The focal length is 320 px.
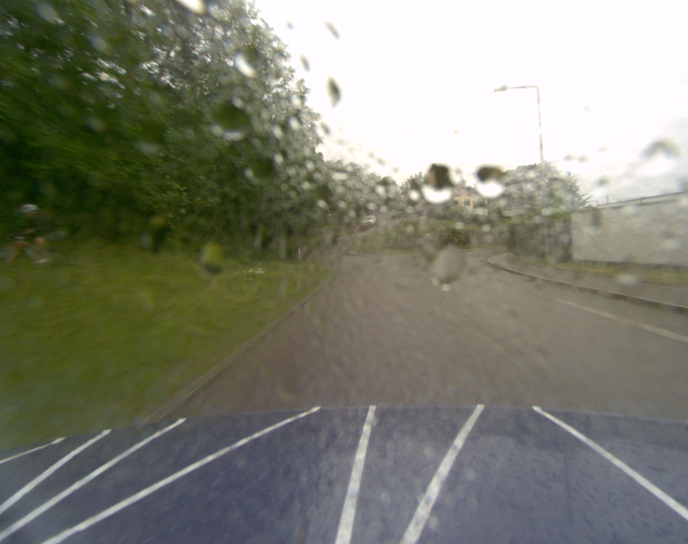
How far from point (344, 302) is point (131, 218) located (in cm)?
795

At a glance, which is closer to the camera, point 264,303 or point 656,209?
point 264,303

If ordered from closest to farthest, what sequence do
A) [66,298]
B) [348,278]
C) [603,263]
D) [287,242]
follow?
[66,298]
[603,263]
[348,278]
[287,242]

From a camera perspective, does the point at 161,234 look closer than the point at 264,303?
No

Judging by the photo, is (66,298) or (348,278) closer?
(66,298)

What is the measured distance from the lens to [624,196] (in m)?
26.0

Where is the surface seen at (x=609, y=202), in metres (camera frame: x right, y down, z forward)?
(24.25, -6.23, 26.39)

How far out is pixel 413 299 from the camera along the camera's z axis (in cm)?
903

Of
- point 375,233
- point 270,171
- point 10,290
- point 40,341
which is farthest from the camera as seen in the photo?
point 375,233

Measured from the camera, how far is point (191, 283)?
775cm

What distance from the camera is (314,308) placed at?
337 inches

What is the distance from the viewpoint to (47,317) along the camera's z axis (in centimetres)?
526

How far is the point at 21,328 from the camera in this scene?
4.83 m

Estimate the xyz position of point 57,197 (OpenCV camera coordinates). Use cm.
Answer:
(-785, -212, 951)

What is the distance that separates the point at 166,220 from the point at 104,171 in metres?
5.05

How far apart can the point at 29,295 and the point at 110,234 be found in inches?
286

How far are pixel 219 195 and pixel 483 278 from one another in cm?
1199

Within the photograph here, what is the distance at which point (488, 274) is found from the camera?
14025mm

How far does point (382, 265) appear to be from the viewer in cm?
2246

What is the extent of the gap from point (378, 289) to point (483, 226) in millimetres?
50281

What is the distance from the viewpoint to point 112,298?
5.28m

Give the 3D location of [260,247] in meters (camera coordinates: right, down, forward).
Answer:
(-4.70, -1.47, 18.86)

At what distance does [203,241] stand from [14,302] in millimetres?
10261
